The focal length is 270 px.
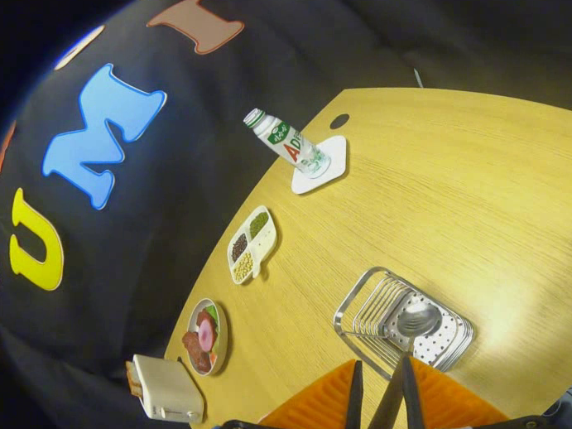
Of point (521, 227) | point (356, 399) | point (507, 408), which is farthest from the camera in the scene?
point (521, 227)

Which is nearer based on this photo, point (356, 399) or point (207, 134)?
point (356, 399)

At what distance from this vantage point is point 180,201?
2.431 ft

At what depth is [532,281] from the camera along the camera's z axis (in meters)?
0.161

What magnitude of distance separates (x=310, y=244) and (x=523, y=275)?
33.4 centimetres

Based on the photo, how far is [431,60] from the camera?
26.37 inches

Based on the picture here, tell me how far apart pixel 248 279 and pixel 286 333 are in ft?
0.666

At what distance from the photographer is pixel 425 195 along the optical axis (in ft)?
1.067

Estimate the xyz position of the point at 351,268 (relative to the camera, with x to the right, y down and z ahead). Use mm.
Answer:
(88, 85, 355)

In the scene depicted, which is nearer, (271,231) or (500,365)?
(500,365)

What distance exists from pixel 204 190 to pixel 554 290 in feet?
2.598

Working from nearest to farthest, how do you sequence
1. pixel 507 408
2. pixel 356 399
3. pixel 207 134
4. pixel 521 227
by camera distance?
pixel 356 399, pixel 507 408, pixel 521 227, pixel 207 134

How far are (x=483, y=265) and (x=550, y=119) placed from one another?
0.909ft

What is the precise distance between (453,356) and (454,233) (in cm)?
15.7

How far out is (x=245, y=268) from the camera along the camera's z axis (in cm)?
56.4

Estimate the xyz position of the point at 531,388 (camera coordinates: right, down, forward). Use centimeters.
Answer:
(19.0, 16.4, 10.6)

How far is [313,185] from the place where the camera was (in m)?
0.558

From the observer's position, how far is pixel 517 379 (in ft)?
0.400

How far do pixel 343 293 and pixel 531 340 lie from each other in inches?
9.54

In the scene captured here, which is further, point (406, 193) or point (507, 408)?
point (406, 193)

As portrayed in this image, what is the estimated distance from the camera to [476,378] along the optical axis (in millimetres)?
153

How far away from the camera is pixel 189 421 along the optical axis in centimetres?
41.9

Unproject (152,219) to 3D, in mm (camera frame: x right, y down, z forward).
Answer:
(-394, -4, 723)
